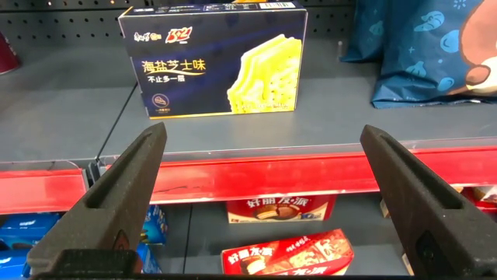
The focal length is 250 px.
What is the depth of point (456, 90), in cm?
26.2
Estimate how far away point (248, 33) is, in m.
0.24
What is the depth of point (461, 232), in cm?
6.8
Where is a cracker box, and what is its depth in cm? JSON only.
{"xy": [213, 58], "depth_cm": 25.3}
